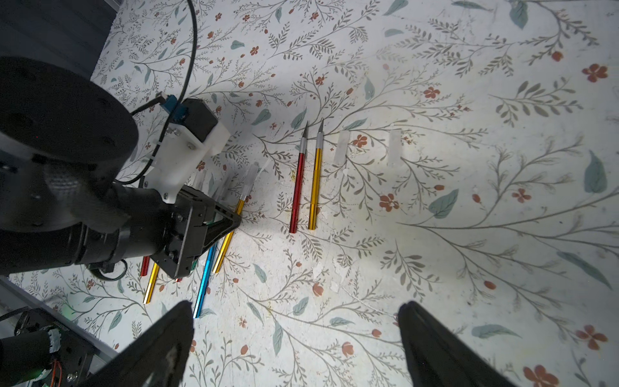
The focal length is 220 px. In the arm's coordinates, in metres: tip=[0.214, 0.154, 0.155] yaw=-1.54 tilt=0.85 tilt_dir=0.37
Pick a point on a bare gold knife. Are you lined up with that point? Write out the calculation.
Bare gold knife: at (315, 188)
Where the gripper would land if lowered vertically: (350, 287)
Error right in the image ≈ -0.033 m
Error up in the image ≈ 0.103 m
Image right, in the arm's axes = (cos(yaw), sin(yaw)) = (cos(-1.54), sin(-1.54)) = (0.031, -1.000)
Image up, in the arm's axes = (-sin(yaw), cos(yaw)) = (1.000, 0.031)
Move = error right × image right + error up × image up = -0.033 × (0.031, -1.000) + 0.103 × (1.000, 0.031) = (0.102, 0.036) m
Goal = tip + move = (0.214, 0.154) + (0.102, 0.036) = (0.316, 0.190) m
Distance to move = √(0.102² + 0.036²) = 0.108 m
Lined up (within 0.02 m)? 0.108 ≥ 0.02, so no
